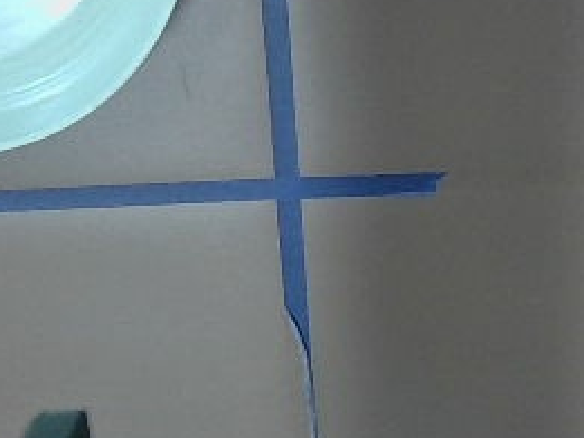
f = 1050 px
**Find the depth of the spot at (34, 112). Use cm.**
Depth: 39.3 cm.

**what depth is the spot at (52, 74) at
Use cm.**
Roughly 39.0 cm from the viewpoint.

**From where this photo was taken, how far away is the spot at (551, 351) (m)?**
The spot at (551, 351) sits about 0.455 m away.

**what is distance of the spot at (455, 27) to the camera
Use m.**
I'd estimate 0.387 m.

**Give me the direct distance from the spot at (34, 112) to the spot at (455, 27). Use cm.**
Looks like 16.0 cm.

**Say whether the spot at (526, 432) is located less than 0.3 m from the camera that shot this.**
No

